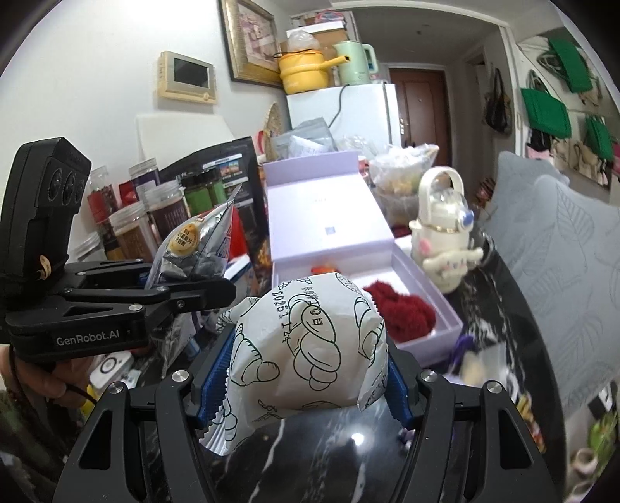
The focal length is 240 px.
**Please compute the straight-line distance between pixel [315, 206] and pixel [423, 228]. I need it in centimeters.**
23.0 cm

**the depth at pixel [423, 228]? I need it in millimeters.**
314 mm

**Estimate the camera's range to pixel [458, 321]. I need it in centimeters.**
23.0 cm

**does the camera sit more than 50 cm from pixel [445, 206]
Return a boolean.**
False

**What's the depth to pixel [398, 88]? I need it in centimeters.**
275.9 cm

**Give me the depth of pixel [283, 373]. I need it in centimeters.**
8.3 cm

